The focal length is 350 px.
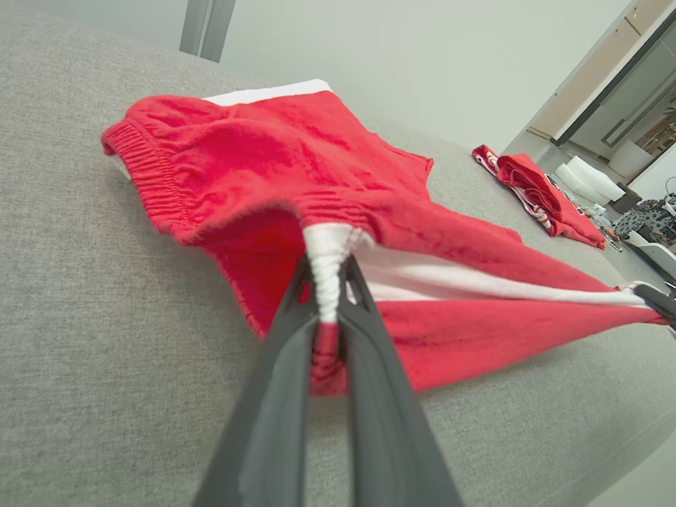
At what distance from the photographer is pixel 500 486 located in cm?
19.5

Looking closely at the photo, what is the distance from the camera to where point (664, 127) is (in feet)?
12.94

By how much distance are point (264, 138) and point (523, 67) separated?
1.02m

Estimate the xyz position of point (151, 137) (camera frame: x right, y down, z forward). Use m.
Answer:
(-0.100, -0.062, 0.175)

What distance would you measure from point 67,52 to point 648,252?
3.00 m

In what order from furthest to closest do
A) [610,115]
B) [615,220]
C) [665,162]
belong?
[610,115]
[665,162]
[615,220]

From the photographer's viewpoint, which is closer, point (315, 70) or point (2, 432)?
point (2, 432)

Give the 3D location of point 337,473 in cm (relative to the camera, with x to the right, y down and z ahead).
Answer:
(0.0, 9.7, 15.3)

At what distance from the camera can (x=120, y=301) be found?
5.68 inches

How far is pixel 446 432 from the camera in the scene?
0.19m

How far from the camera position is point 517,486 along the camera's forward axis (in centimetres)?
20.1

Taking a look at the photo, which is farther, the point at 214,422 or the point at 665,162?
the point at 665,162

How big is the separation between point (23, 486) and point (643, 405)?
1.456 ft

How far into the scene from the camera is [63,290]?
0.442 feet

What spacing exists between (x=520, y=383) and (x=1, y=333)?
29.0 centimetres

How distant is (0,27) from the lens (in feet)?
0.74

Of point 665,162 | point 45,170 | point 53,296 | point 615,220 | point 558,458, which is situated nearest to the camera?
point 53,296

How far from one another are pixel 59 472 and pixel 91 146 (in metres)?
0.17

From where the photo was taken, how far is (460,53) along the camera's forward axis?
83.1cm

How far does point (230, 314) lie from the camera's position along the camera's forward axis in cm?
16.7

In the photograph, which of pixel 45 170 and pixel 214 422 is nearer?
pixel 214 422

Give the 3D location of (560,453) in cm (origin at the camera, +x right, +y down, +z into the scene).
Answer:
(14.8, 13.2, 23.4)

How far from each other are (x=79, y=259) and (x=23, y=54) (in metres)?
0.19
